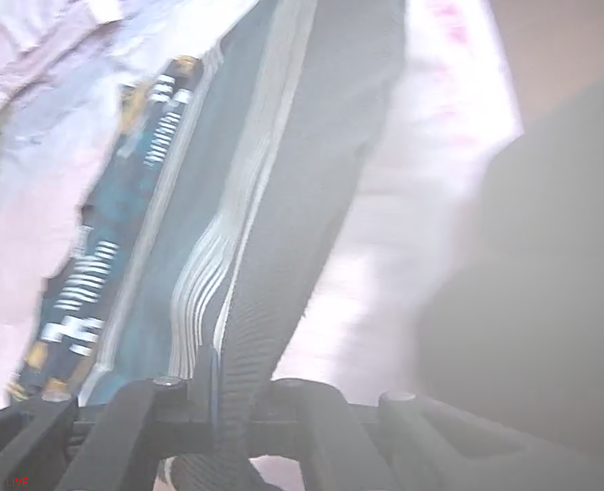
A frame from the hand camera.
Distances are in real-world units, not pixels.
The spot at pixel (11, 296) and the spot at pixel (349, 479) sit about 871 mm from each other.
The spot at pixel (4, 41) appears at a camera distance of 1271 mm.
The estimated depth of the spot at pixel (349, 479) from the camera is 69 mm.
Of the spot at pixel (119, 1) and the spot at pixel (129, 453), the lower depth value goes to the spot at pixel (129, 453).
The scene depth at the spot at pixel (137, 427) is 80 mm.
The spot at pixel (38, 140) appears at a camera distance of 1177 mm.
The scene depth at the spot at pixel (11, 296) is 775 mm.
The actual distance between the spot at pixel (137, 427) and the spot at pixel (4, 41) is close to 1616 mm.
